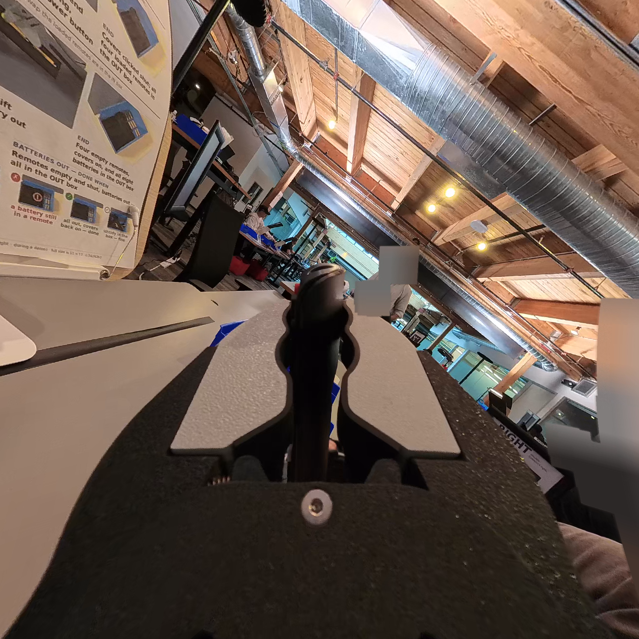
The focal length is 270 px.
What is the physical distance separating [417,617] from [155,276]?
2851 mm

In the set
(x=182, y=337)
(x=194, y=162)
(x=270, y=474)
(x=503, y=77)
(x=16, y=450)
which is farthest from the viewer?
(x=503, y=77)

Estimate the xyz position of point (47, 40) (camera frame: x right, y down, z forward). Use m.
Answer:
(-0.206, -0.210, 0.202)

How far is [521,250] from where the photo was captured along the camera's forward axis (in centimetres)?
463.5

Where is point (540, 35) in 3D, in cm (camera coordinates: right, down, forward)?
(134.1, -172.0, 162.3)

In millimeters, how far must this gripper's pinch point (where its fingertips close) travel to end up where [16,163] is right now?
268

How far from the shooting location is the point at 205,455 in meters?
0.062

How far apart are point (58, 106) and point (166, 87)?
0.459ft

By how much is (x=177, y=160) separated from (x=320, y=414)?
5.433 meters

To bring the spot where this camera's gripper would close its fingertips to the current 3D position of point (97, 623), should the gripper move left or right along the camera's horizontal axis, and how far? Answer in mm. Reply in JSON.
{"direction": "left", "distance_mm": 30}

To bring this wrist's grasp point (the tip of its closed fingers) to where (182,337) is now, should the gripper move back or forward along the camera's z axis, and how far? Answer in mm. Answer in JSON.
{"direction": "forward", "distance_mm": 438}

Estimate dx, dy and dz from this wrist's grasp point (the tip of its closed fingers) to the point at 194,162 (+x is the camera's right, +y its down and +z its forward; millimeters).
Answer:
(-370, -455, 649)

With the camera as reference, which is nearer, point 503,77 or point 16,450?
point 16,450

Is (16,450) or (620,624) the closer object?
(16,450)

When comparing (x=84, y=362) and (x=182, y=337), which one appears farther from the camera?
(x=182, y=337)

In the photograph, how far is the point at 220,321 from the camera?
2.586 ft

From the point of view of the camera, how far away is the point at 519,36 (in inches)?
65.65

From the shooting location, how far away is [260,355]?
9.1cm

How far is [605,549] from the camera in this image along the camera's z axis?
334 mm

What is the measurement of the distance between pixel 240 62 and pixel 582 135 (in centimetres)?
556.1

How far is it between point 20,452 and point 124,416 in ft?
0.326

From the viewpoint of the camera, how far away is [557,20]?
1597 mm

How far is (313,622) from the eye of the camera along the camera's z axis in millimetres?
37

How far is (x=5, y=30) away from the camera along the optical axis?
0.181 m

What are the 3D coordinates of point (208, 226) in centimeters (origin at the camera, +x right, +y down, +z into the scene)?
(-55.0, -46.3, 132.9)

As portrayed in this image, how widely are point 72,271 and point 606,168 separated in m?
3.363

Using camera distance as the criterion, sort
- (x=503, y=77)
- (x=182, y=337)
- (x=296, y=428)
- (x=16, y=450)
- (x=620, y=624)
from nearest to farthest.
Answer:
1. (x=296, y=428)
2. (x=16, y=450)
3. (x=620, y=624)
4. (x=182, y=337)
5. (x=503, y=77)
